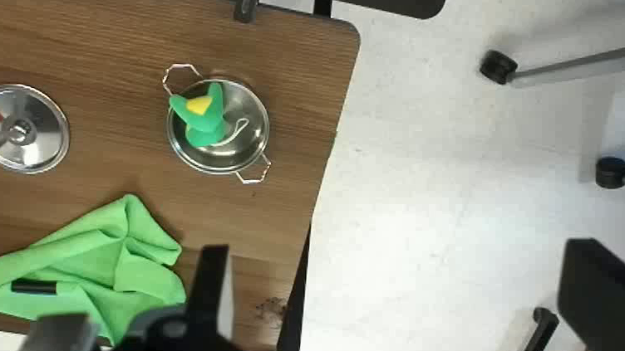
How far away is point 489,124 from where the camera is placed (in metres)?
1.355

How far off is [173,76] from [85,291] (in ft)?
0.893

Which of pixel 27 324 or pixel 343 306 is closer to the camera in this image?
pixel 27 324

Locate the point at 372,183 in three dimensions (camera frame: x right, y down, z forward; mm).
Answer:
(138, 20, 1408)

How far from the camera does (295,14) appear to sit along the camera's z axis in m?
0.567

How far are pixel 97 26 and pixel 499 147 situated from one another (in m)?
1.026

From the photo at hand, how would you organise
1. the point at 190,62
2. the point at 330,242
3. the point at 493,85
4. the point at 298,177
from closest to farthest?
the point at 190,62
the point at 298,177
the point at 493,85
the point at 330,242

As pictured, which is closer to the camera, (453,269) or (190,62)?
(190,62)

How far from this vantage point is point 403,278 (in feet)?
5.043

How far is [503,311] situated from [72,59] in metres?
1.333

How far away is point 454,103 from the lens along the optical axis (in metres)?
1.329

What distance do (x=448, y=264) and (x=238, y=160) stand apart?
1.022m

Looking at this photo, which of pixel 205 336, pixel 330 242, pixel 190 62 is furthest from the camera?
pixel 330 242

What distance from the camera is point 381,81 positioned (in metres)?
1.298

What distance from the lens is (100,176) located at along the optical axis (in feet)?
2.110

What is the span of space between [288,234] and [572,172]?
0.967 metres

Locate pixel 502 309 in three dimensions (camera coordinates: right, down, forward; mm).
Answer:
(496, 351, 1593)

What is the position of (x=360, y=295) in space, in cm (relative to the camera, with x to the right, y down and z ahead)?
(12.3, 31.1, 156.0)

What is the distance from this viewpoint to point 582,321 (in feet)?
0.496

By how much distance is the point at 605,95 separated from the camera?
4.393 ft

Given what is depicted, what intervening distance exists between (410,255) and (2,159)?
1.069 metres

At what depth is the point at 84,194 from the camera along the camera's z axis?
654 millimetres
